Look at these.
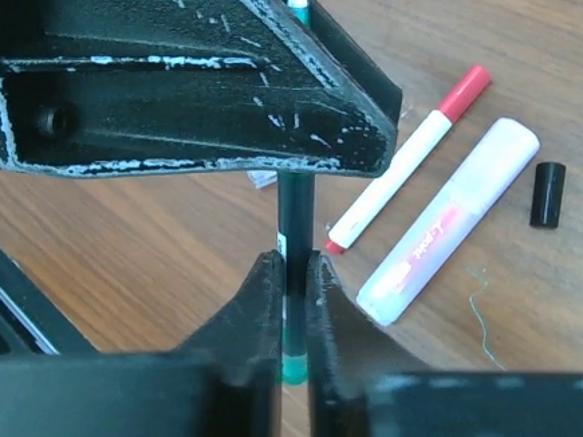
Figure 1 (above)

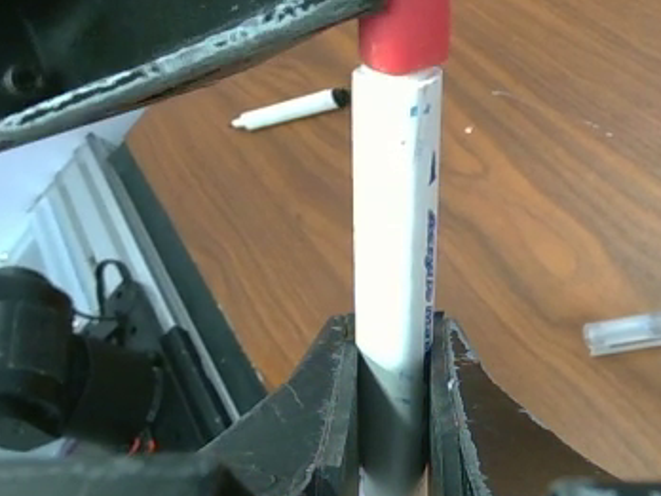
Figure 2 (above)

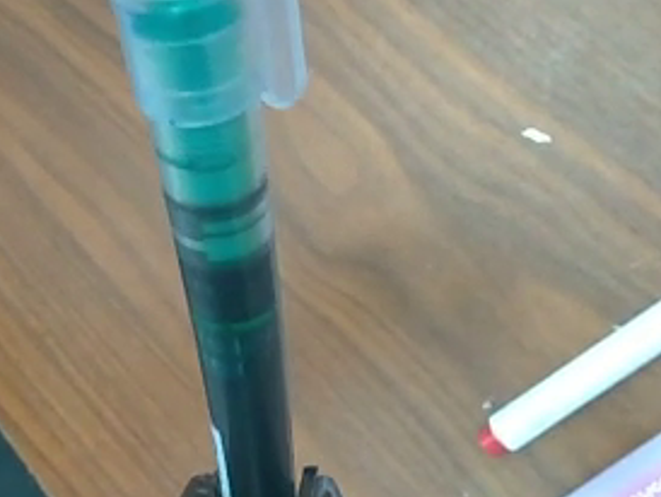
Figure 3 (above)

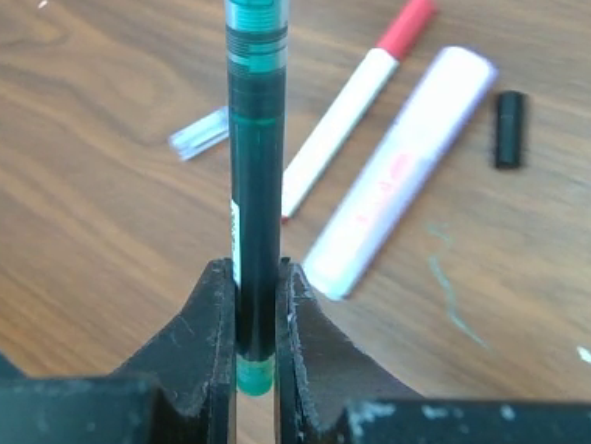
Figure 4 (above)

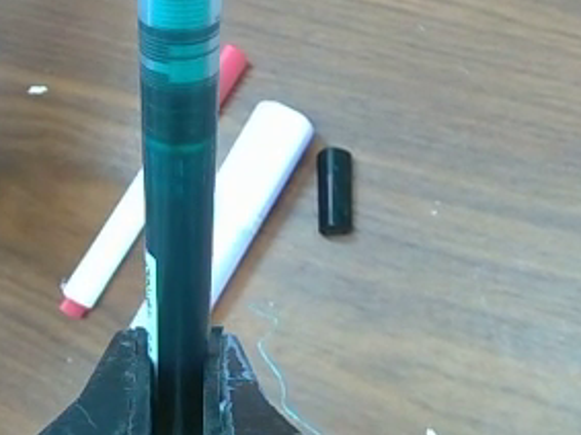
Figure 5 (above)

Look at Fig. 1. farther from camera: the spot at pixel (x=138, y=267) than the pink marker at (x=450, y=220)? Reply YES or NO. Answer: YES
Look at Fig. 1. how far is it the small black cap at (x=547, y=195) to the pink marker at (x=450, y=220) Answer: Roughly 4.5 cm
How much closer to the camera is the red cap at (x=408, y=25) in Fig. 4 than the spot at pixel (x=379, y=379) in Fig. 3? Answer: 5.7 cm
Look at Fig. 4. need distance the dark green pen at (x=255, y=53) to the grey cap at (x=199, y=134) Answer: Roughly 22.2 cm
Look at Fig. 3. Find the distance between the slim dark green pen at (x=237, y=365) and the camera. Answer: Roughly 10.4 cm
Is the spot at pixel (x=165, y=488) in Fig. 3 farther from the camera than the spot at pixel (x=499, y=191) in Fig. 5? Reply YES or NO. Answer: YES
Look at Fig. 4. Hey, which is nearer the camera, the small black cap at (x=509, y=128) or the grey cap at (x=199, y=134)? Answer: The small black cap
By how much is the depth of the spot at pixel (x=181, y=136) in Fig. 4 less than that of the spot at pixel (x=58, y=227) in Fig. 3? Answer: 7.4 cm
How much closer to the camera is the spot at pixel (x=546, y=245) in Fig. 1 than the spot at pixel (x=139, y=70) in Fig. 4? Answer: 8.7 cm
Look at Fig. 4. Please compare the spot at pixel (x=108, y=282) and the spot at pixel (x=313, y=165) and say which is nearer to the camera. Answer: The spot at pixel (x=313, y=165)
